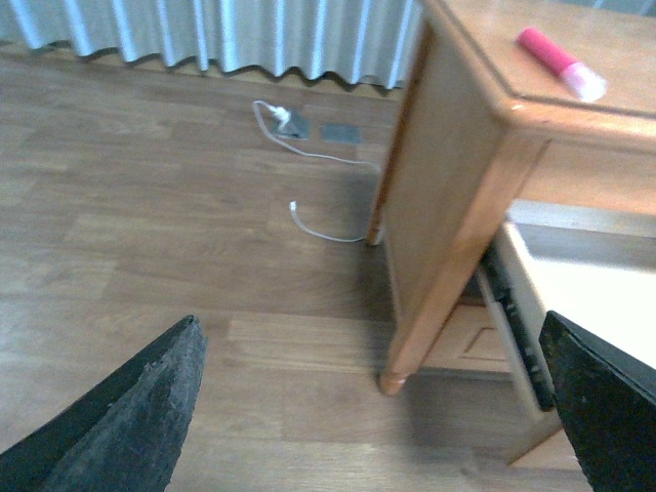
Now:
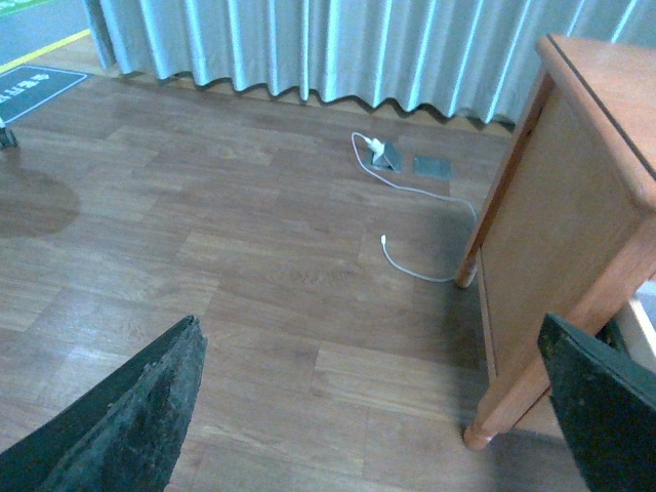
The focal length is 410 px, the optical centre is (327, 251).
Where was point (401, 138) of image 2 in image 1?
[307, 107]
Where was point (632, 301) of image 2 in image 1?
[506, 223]
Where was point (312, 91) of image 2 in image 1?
[211, 61]
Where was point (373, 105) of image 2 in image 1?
[276, 74]
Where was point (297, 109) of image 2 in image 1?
[196, 80]
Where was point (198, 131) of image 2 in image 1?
[83, 106]
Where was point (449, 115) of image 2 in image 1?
[353, 82]
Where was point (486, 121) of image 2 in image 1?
[388, 87]
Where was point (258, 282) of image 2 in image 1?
[161, 259]
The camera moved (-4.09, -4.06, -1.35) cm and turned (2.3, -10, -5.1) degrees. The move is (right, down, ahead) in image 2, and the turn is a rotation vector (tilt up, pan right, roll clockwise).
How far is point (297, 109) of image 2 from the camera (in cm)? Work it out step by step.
Match in image 1: (196, 80)
Lens distortion: small
With the camera's turn undone = (196, 80) rotated by (-2.3, 10, 5.1) degrees = (287, 97)
Shift in y = 97 - 109 = -12 px
Pixels from centre = 97 - 251 = -154 px
Depth = (focal length · move down - pixels from centre · move ahead) / shift = (410 · (-4.06) - (-154) · (-1.35)) / (-12) = (-1664.6 - 207.9) / (-12) = -1872.5 / (-12) = 156.0 cm
